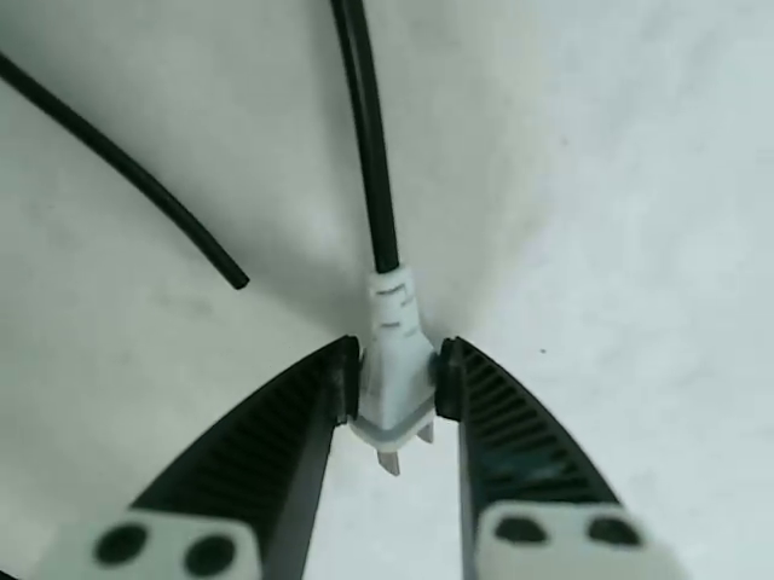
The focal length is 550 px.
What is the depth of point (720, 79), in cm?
9.1
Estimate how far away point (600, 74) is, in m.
0.092
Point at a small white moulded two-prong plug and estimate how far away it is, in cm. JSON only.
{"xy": [390, 317], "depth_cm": 11.2}
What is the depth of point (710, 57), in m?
0.089
